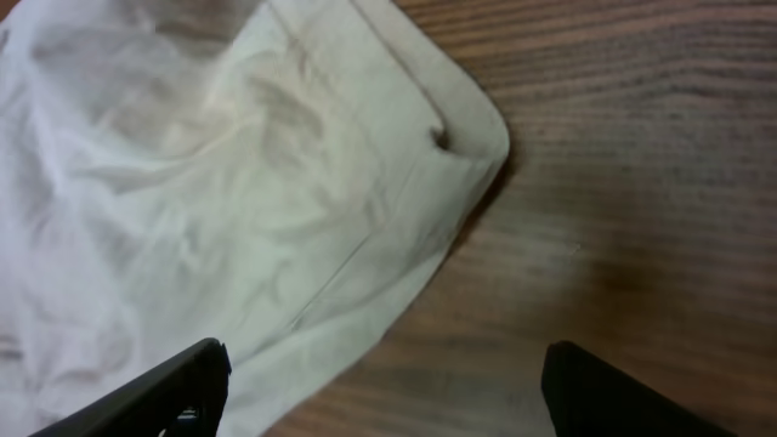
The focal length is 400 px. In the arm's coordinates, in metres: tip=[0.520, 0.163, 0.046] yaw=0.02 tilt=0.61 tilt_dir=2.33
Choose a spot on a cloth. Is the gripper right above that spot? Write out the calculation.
Cloth: at (238, 196)
Where the gripper would land: (447, 314)
Error right in the image ~ -0.105 m
Error up in the image ~ 0.045 m
Image right, in the arm's axes = (cos(yaw), sin(yaw)) = (cos(0.02), sin(0.02)) = (1.000, 0.020)
Image up, in the arm's axes = (-sin(yaw), cos(yaw)) = (-0.020, 1.000)
Move = error right * image right + error up * image up = -0.105 * (1.000, 0.020) + 0.045 * (-0.020, 1.000) = (-0.106, 0.043) m
Goal = tip + move = (0.520, 0.163) + (-0.106, 0.043) = (0.414, 0.206) m
Length of the move = sqrt((-0.106)**2 + 0.043**2) = 0.114 m
Lined up (within 0.02 m)? 0.114 >= 0.02, so no
